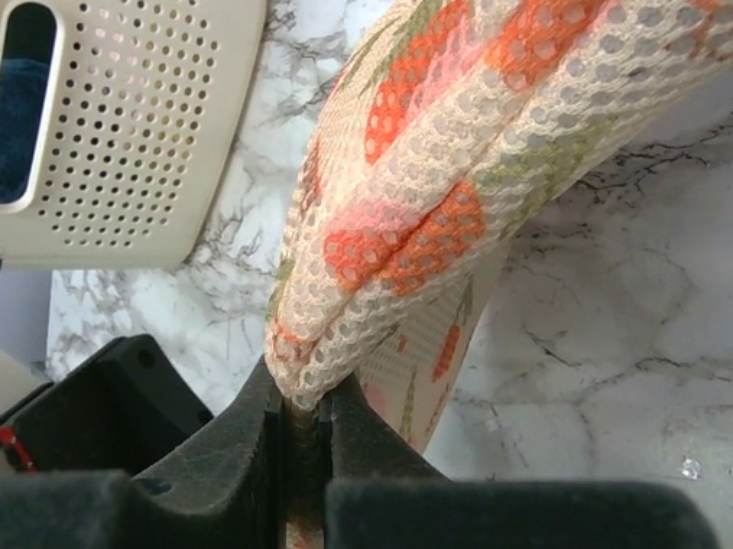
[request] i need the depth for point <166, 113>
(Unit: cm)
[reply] About 38.5 cm from the camera.
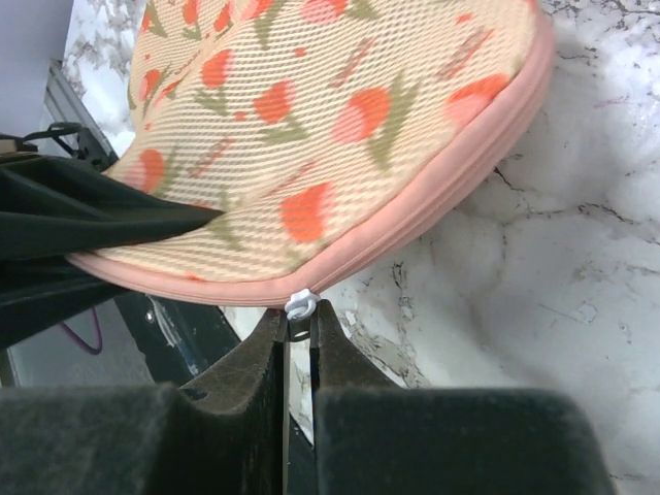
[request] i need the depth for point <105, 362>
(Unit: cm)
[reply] About 50.2 cm from the camera.
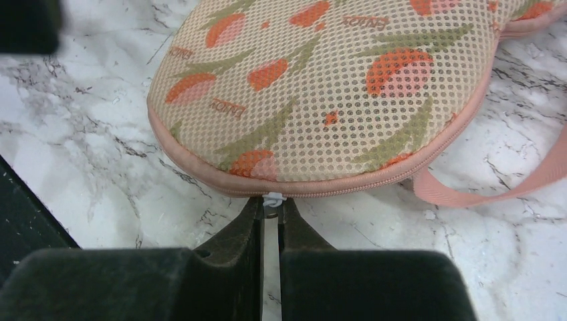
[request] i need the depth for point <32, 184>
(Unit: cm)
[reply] About 20.5 cm from the camera.
